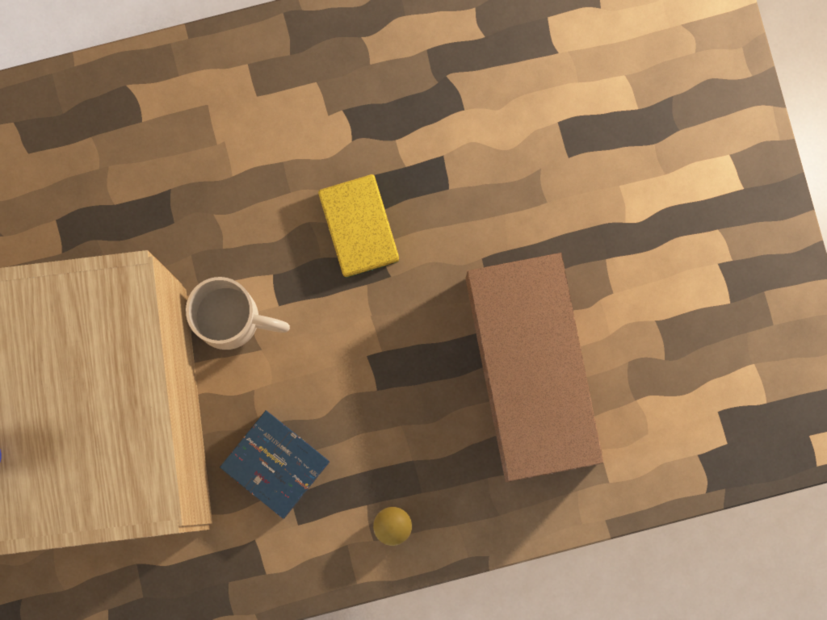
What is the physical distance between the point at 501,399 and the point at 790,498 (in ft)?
3.192

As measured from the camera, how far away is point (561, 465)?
7.153ft

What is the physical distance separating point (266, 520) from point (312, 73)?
472 millimetres

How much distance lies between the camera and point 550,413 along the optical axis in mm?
2185

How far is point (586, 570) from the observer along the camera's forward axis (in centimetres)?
302.8

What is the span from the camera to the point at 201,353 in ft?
7.438

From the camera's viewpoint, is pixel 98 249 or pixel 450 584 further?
pixel 450 584

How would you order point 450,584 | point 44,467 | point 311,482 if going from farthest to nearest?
1. point 450,584
2. point 311,482
3. point 44,467

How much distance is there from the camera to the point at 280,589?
224.5 centimetres

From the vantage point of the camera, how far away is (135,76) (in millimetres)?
2294

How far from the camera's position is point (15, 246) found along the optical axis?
2.277 m

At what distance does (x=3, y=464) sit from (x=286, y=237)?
45.3 centimetres

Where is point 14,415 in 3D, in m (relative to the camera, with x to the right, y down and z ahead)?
(-0.360, 0.095, 1.960)

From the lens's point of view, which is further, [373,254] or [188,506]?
[373,254]

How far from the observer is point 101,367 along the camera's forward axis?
1.964 metres

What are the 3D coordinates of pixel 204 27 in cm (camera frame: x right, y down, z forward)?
(-22.1, -29.9, 229.8)

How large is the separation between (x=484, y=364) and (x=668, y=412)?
0.679 feet
